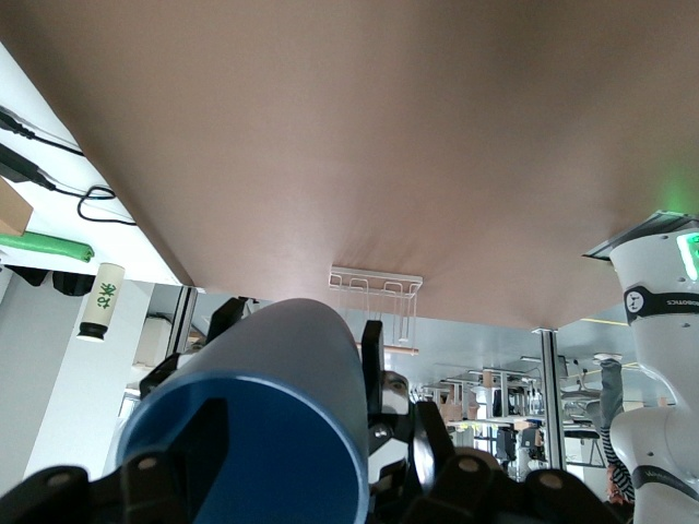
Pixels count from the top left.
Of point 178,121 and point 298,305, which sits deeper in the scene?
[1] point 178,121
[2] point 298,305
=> 1
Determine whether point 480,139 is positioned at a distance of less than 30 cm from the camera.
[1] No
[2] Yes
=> 1
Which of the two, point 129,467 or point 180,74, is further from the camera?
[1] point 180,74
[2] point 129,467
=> 1
